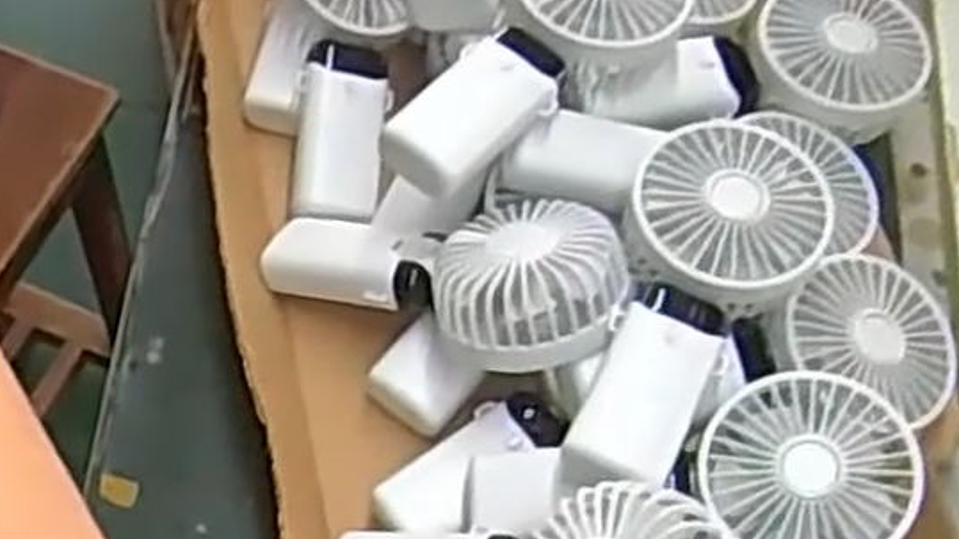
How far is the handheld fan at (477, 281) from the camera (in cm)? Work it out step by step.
Opposite edges: (271, 290), (628, 260)
Real span ~ 17.2 cm
Span in the image = sqrt((628 - 271)**2 + (290 - 260)**2) = 358 px
Focal length ~ 1350 px
Distance from the camera = focal length * real span / span in the image = 1350 * 17.2 / 358 = 64.9 cm
